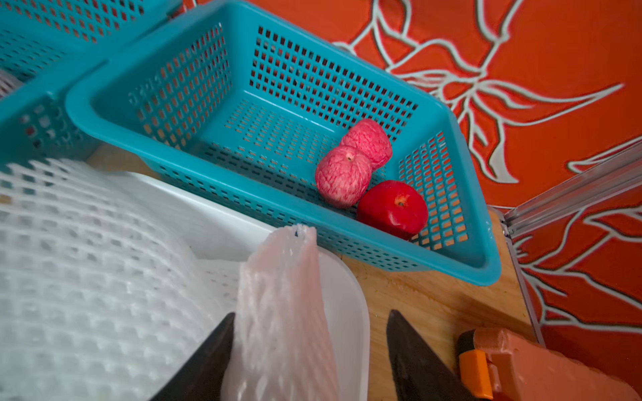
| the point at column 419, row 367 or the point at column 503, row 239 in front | The point at column 419, row 367. |
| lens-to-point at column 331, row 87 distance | 34.5 centimetres. |
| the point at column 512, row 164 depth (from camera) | 38.9 centimetres. |
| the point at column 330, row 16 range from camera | 30.6 centimetres. |
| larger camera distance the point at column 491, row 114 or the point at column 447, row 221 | The point at column 491, row 114. |
